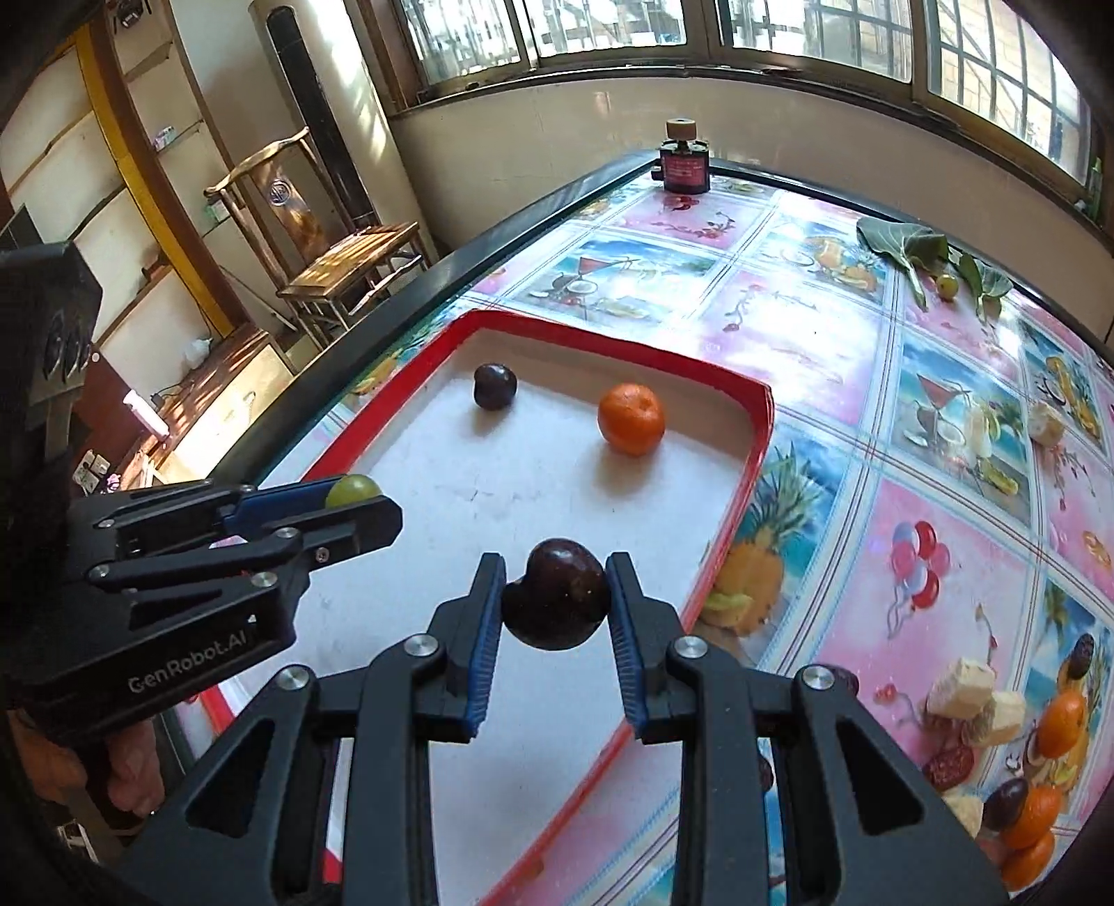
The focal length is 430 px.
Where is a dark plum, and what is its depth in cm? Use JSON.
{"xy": [555, 608], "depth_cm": 9.9}
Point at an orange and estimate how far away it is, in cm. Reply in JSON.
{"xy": [632, 417], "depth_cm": 19.1}
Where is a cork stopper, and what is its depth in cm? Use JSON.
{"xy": [682, 130], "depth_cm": 34.2}
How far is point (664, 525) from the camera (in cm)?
18.6
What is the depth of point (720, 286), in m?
0.29
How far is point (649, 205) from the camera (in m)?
0.39
